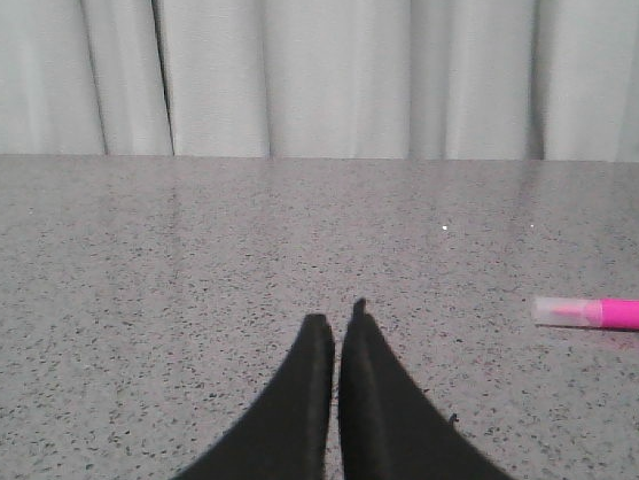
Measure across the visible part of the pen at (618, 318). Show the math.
Actual size ~ 1.6 cm
Edges: (618, 329), (619, 299)
Size in pixels = sqrt((619 - 618)**2 + (329 - 299)**2) = 30 px
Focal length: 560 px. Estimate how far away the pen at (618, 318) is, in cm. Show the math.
Depth = focal length * actual size / size in pixels = 560 * 1.6 / 30 = 29.9 cm
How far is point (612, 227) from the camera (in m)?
0.46
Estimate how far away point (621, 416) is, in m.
0.25
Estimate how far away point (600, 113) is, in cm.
63.3
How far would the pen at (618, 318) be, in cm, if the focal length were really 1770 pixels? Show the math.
Depth = focal length * actual size / size in pixels = 1770 * 1.6 / 30 = 94.4 cm
